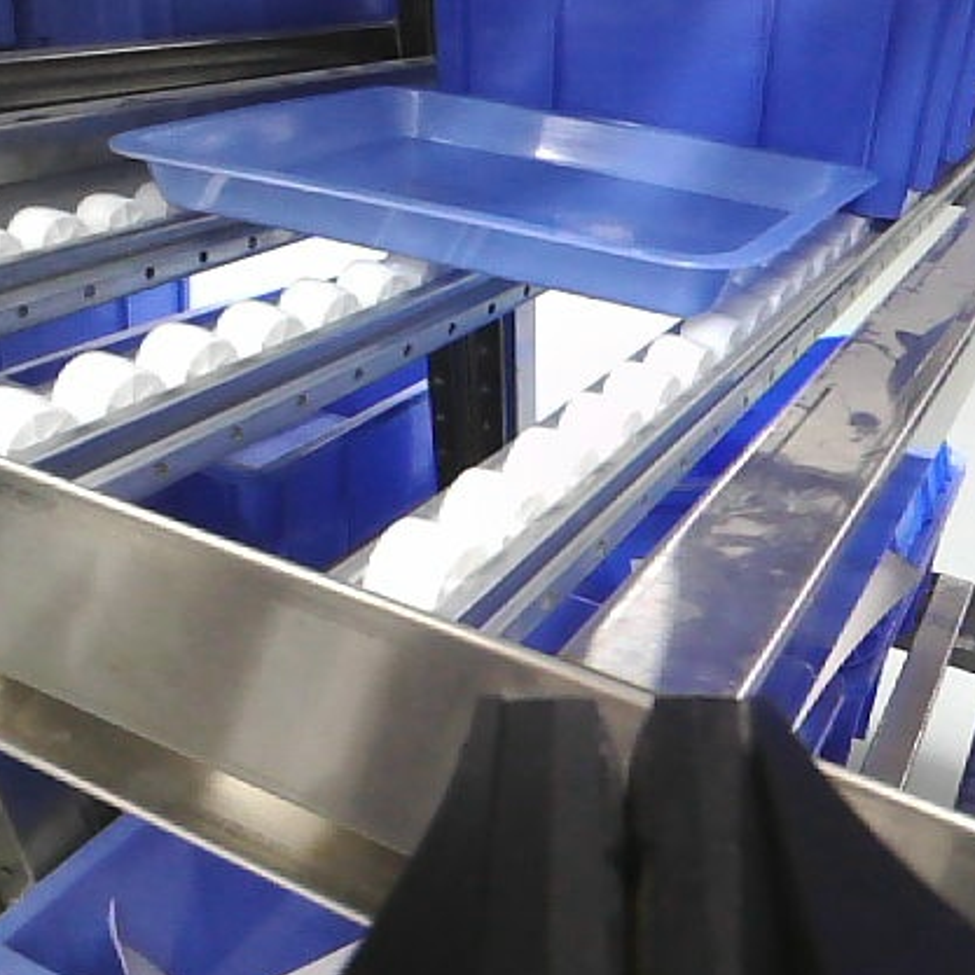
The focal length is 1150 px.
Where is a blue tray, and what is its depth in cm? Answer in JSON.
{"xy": [487, 185], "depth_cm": 65.6}
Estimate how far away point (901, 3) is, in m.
0.612
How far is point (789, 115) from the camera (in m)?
0.661
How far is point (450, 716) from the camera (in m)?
0.247
